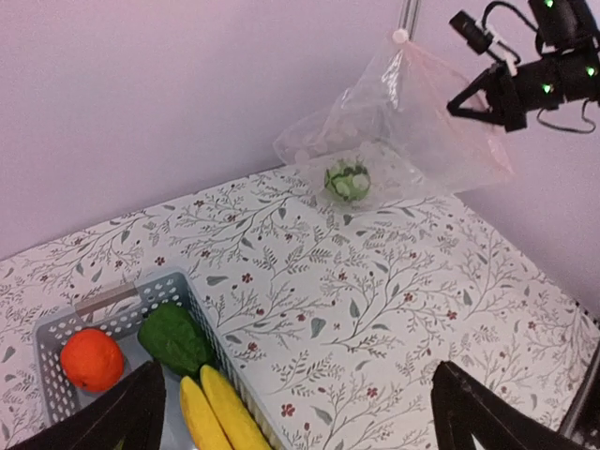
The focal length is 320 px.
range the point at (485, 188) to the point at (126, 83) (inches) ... 29.3
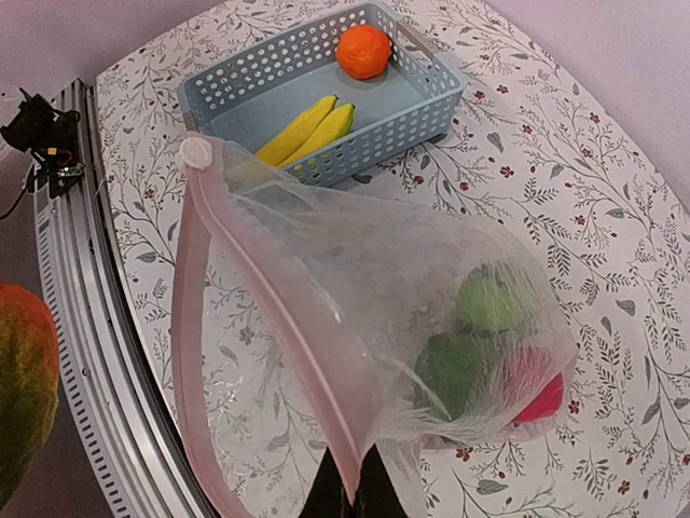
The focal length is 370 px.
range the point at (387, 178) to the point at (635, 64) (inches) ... 15.5
